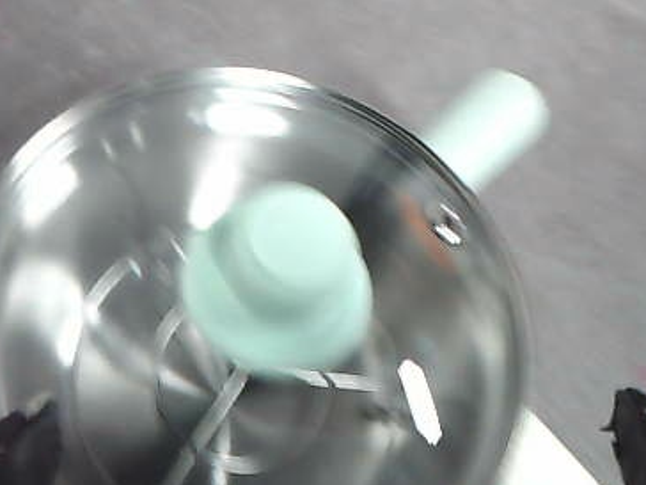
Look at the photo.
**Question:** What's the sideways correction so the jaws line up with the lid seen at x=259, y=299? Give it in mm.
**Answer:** It comes to 20 mm to the left.

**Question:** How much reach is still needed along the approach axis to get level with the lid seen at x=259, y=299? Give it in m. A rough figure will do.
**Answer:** 0.07 m from the fingertips.

